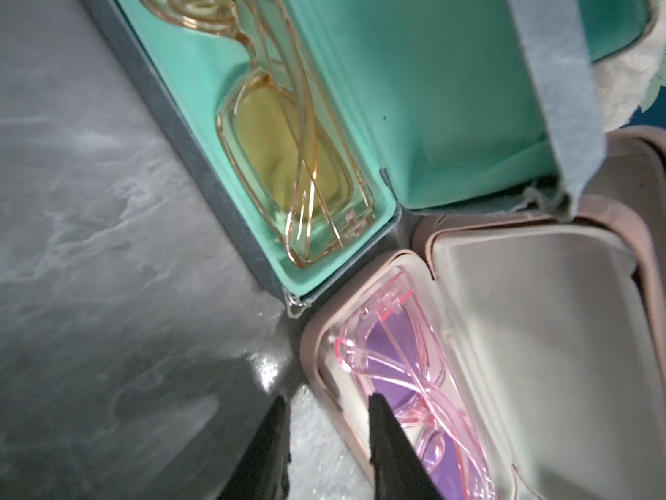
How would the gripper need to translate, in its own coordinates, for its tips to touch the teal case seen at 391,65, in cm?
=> 1.6 centimetres right, 9.5 centimetres up, 3.5 centimetres forward
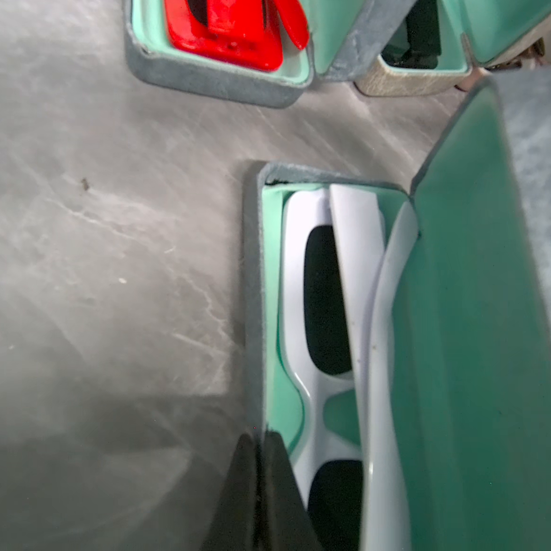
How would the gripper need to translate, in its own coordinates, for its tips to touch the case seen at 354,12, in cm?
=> 2.4 centimetres right, 10.8 centimetres up, 5.0 centimetres forward
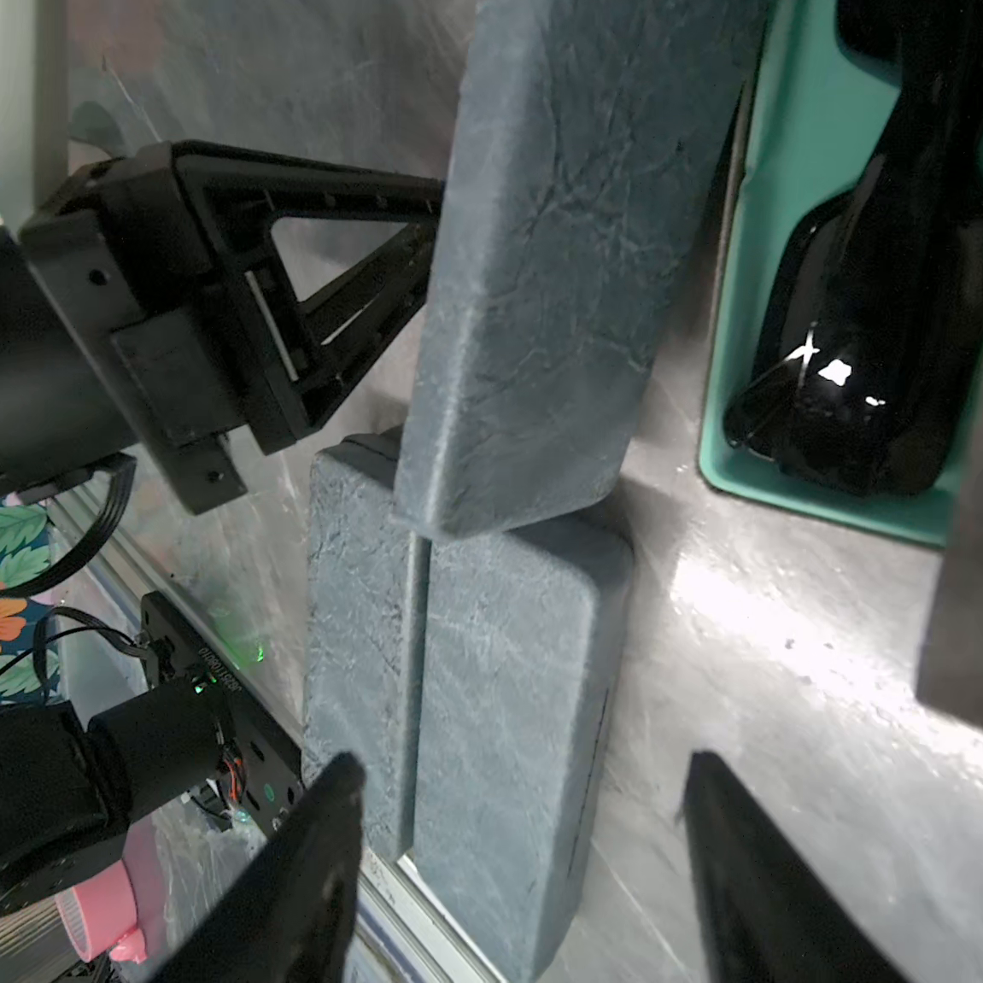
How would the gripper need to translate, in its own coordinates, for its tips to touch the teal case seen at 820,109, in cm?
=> 7.4 centimetres right, 9.7 centimetres up, 9.2 centimetres forward
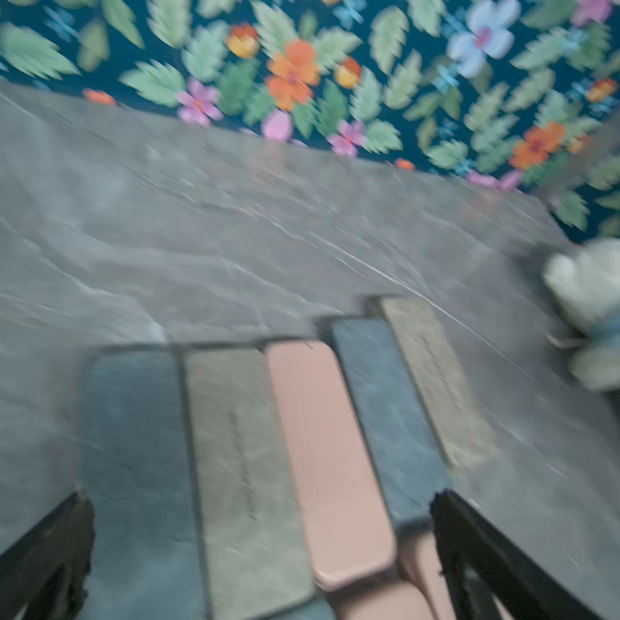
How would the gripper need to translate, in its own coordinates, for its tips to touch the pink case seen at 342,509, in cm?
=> 4.8 centimetres right, 13.8 centimetres down, 9.5 centimetres forward
